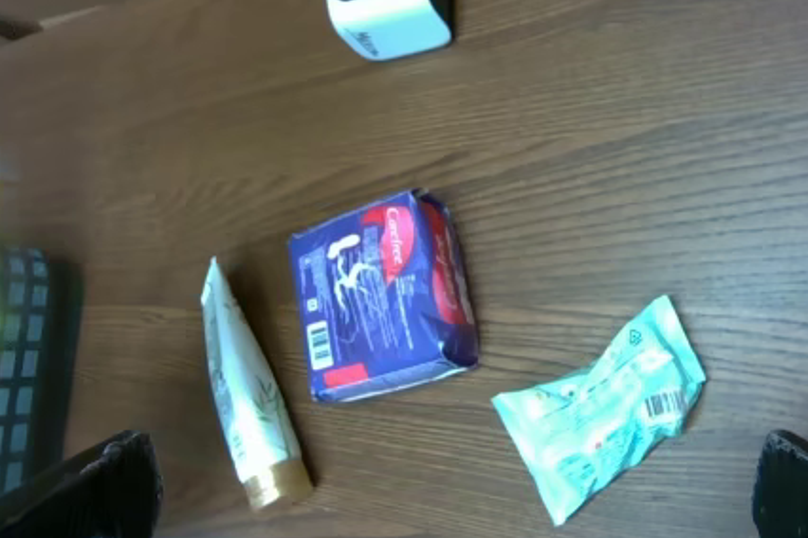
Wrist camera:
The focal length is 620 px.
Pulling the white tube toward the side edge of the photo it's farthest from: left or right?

Right

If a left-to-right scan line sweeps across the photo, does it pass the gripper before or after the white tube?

After

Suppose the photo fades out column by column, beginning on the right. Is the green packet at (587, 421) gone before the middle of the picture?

Yes

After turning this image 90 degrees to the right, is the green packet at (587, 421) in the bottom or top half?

Bottom

